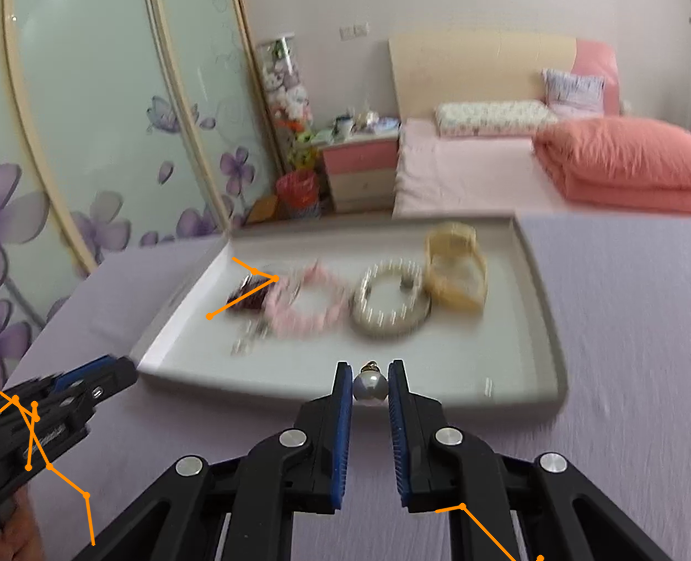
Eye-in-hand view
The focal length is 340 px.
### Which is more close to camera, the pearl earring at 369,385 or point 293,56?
The pearl earring at 369,385.

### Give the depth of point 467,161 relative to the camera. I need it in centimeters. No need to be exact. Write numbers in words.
One hundred twenty-nine centimetres.

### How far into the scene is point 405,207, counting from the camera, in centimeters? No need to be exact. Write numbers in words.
One hundred eight centimetres.

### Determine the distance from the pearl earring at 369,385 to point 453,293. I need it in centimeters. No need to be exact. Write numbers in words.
Fifteen centimetres.

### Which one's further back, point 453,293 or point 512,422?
Point 453,293.

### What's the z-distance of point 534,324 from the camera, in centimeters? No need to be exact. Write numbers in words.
Twenty-two centimetres.

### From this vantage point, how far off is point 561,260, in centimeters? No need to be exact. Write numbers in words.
Twenty-eight centimetres.

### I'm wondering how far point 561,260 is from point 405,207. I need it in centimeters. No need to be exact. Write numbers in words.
Eighty-three centimetres.

